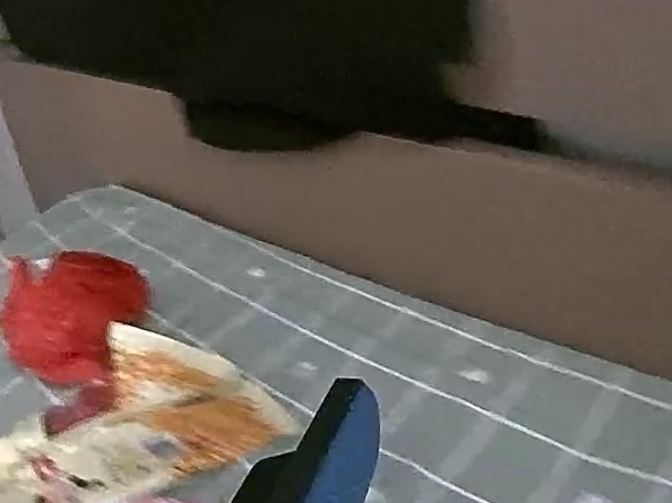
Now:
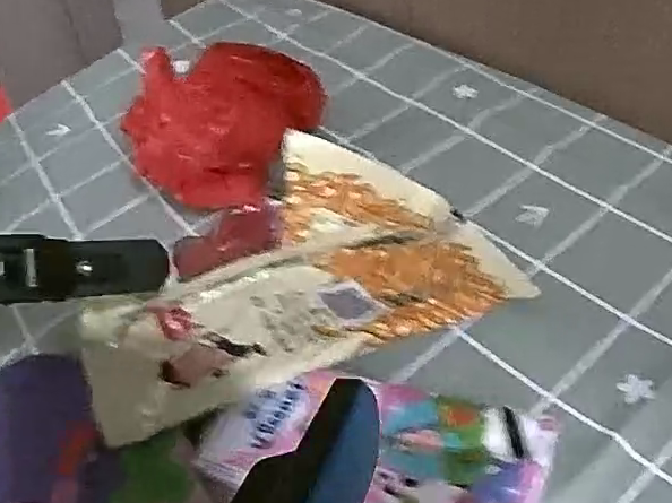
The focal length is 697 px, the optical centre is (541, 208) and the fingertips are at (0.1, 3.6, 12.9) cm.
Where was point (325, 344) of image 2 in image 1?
[147, 478]
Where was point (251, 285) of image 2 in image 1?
[95, 439]
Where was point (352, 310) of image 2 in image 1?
[166, 453]
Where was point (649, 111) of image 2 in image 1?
[396, 273]
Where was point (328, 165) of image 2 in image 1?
[144, 347]
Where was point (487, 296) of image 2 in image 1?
[263, 436]
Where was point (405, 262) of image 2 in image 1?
[204, 415]
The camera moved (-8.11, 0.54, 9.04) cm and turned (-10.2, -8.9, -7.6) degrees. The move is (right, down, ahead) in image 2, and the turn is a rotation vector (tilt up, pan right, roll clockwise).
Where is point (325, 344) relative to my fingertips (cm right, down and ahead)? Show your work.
Match in image 1: (147, 478)
Lens distortion: too large to triangulate
Depth by eye: about 23.0 cm
Right of the camera: about -7.5 cm
Down from the camera: about 4.7 cm
From the fingertips = (right, down, depth) - fingertips = (-7.5, 4.7, 23.0) - (0.1, 3.6, 12.9) = (-7.6, 1.1, 10.1) cm
Is that point where the fingertips would close? no
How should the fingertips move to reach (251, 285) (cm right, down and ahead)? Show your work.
Match in image 1: (95, 439)
Lens distortion: too large to triangulate
Depth by eye: about 25.0 cm
Right of the camera: about -11.1 cm
Down from the camera: about 3.0 cm
From the fingertips = (right, down, depth) - fingertips = (-11.1, 3.0, 25.0) - (0.1, 3.6, 12.9) = (-11.2, -0.6, 12.1) cm
Is that point where the fingertips would close? no
